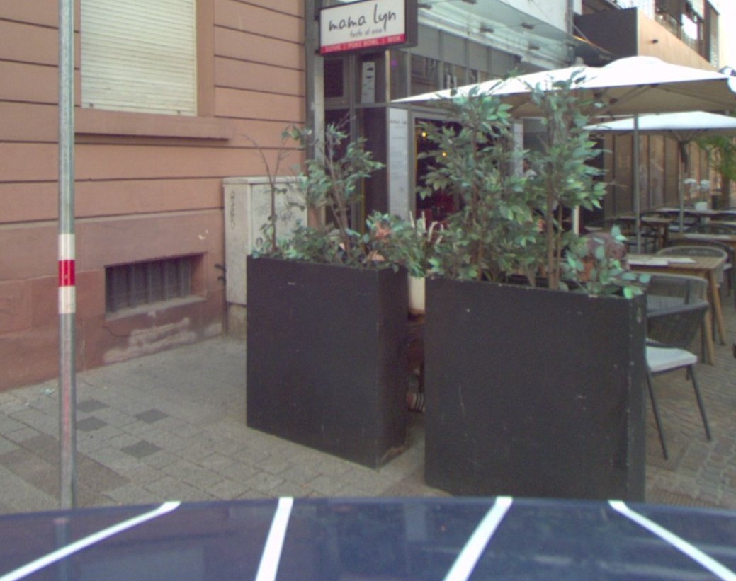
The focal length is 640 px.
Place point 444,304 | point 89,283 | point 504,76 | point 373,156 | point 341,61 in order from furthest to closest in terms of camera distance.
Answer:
point 504,76, point 373,156, point 341,61, point 89,283, point 444,304

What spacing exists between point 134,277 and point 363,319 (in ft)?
7.80

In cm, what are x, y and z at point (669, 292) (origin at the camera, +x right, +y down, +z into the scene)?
(231, -3, 550)

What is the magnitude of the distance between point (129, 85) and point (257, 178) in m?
1.54

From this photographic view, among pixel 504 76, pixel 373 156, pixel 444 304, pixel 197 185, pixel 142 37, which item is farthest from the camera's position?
pixel 504 76

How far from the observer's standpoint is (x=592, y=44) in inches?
508

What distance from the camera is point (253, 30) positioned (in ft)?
18.3

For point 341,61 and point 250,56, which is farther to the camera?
point 341,61

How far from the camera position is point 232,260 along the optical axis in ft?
18.1

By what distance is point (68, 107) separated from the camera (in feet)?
13.7

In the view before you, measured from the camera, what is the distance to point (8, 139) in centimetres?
387

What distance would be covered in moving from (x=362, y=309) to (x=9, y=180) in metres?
2.55

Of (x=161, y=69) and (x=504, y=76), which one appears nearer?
(x=161, y=69)

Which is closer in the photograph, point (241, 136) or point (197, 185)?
point (197, 185)

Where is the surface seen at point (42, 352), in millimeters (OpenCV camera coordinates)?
(-1158, 220, 2209)

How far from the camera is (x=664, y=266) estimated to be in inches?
259

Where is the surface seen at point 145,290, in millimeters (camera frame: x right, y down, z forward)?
(-1856, -1, 5178)

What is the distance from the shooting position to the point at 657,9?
60.9 feet

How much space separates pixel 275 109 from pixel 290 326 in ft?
10.6

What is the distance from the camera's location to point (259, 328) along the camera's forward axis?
358 cm

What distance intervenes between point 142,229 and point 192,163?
0.75m

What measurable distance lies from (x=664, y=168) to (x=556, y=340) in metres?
20.2

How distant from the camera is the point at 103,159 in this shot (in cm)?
451
